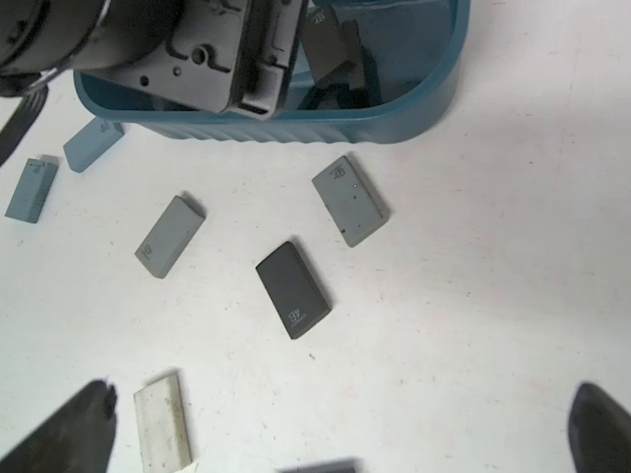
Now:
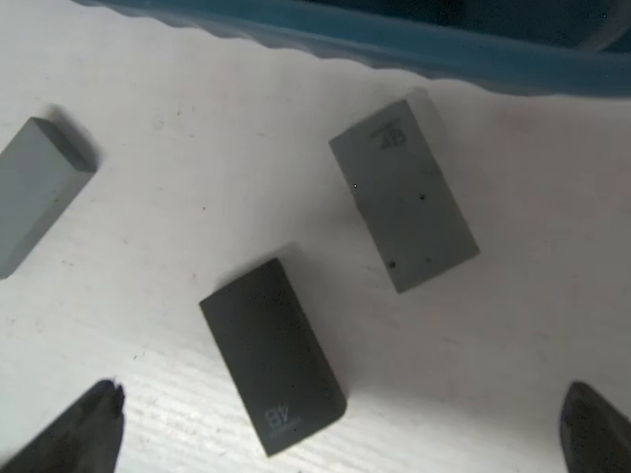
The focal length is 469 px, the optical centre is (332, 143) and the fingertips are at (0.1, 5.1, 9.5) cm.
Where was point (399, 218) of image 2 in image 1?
[345, 208]
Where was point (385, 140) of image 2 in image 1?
[336, 174]
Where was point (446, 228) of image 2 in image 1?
[368, 209]
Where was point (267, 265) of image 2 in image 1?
[285, 243]
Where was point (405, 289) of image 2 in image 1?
[353, 245]
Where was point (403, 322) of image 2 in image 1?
[355, 265]
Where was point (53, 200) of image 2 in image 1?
[186, 232]
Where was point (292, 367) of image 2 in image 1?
[301, 287]
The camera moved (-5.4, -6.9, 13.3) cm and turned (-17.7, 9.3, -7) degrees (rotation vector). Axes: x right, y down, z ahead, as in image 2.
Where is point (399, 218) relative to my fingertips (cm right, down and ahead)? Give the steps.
In image 1: (345, 208)
Lens distortion: small
With the camera's turn undone = (345, 208) rotated by (17.7, -9.3, 7) degrees = (269, 58)
Parallax in y = 58 - 218 = -160 px
Pixels from centre = 58 - 143 = -85 px
Depth = (focal length * move down - pixels from centre * move ahead) / parallax = (469 * (-6.9) - (-85) * 13.3) / (-160) = (-3236.1 - (-1130.5)) / (-160) = -2105.6 / (-160) = 13.2 cm
Right of the camera = (x - centre x) * depth / focal length = (399 - 332) * 13.2 / 469 = 1.9 cm
Down from the camera = (y - centre y) * depth / focal length = (218 - 143) * 13.2 / 469 = 2.1 cm
From the fingertips = (right, down, depth) - fingertips = (1.9, 2.1, 13.2) - (0.1, 5.1, 9.5) = (1.8, -3.0, 3.7) cm
Between the fingers? no
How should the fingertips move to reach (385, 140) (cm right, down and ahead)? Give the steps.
In image 1: (336, 174)
Lens distortion: small
With the camera's turn undone = (336, 174) rotated by (17.7, -9.3, 7) degrees = (263, 22)
Parallax in x = 263 - 385 = -122 px
Pixels from centre = 263 - 332 = -69 px
Depth = (focal length * move right - pixels from centre * move ahead) / parallax = (469 * (-5.4) - (-69) * 13.3) / (-122) = (-2532.6 - (-917.7)) / (-122) = -1614.9 / (-122) = 13.2 cm
Right of the camera = (x - centre x) * depth / focal length = (385 - 332) * 13.2 / 469 = 1.5 cm
Down from the camera = (y - centre y) * depth / focal length = (140 - 143) * 13.2 / 469 = -0.1 cm
From the fingertips = (right, down, depth) - fingertips = (1.5, -0.1, 13.2) - (0.1, 5.1, 9.5) = (1.4, -5.2, 3.7) cm
Between the fingers? no
